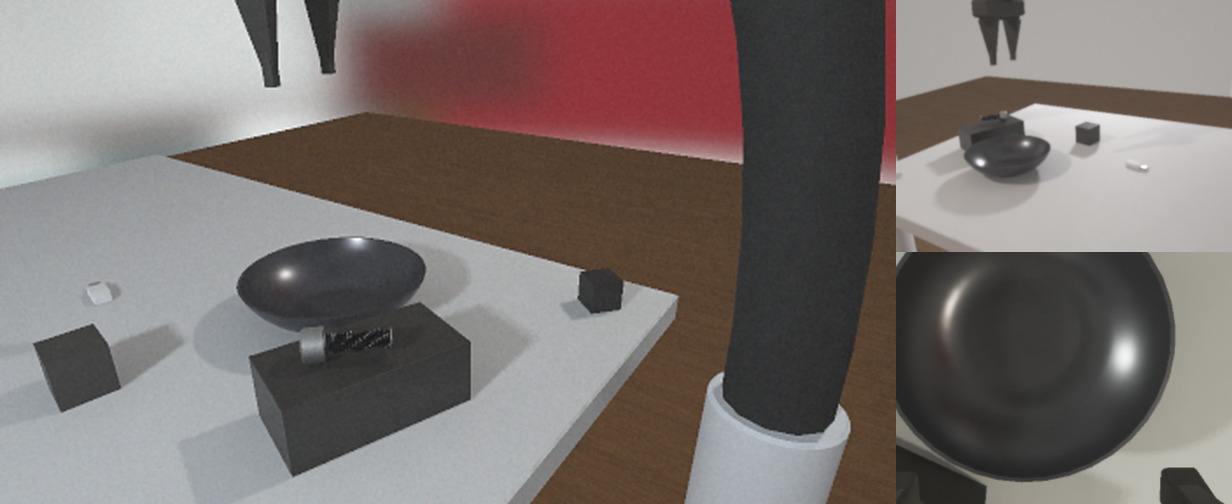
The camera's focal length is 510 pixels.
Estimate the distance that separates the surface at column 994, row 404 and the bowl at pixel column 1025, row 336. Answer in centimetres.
5.3 centimetres

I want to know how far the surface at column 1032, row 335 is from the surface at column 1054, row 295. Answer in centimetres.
3.1 centimetres

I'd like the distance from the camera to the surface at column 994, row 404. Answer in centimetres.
35.5 centimetres

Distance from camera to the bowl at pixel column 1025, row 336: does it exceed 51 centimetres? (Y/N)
N

